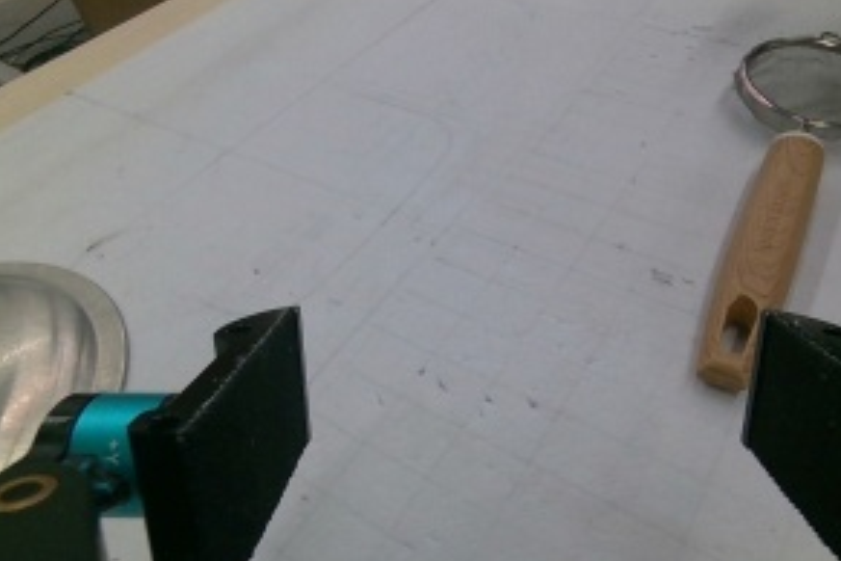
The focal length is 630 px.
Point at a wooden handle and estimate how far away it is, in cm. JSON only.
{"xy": [752, 281], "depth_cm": 21.0}
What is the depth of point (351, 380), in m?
0.214
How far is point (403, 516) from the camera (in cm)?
18.1
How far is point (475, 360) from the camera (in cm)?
21.7
